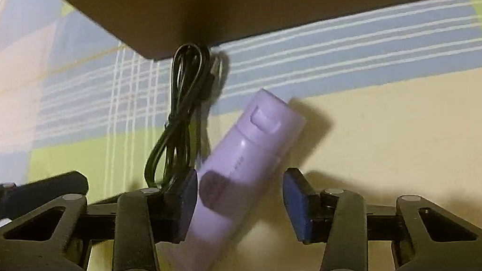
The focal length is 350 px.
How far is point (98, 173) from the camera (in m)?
0.235
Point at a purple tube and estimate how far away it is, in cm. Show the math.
Position in the image: (240, 181)
Opposite edges: (202, 165), (256, 204)
Size in the image = √((256 - 202)² + (204 - 165)²) = 67 px
True size ≈ 3.3 cm
Depth = focal length × true size / size in the image = 350 × 3.3 / 67 = 17.2 cm
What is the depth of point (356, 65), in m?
0.183
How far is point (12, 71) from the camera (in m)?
0.350
